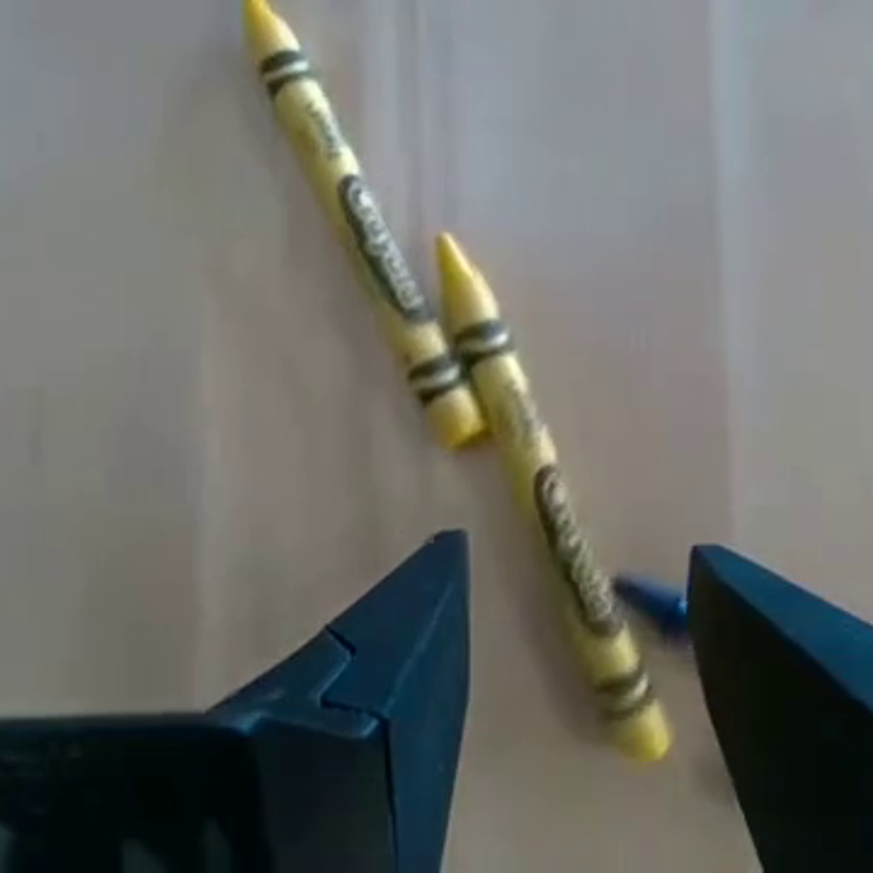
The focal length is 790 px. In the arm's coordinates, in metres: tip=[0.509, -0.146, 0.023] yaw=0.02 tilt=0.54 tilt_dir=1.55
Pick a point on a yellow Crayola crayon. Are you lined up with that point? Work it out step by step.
Yellow Crayola crayon: at (481, 338)
Where the gripper would land: (587, 574)
Gap right in the image ≈ -0.018 m
Gap up in the image ≈ 0.038 m
Image right, in the arm's axes = (cos(yaw), sin(yaw)) = (cos(0.02), sin(0.02)) = (1.000, 0.020)
Image up, in the arm's axes = (-sin(yaw), cos(yaw)) = (-0.020, 1.000)
Move = gap right * image right + gap up * image up = -0.018 * (1.000, 0.020) + 0.038 * (-0.020, 1.000) = (-0.019, 0.038) m
New position = tip + move = (0.509, -0.146) + (-0.019, 0.038) = (0.490, -0.108) m
Length of the move = sqrt((-0.019)^2 + 0.038^2) = 0.042 m
Lined up (within 0.02 m)? 0.042 >= 0.02, so no
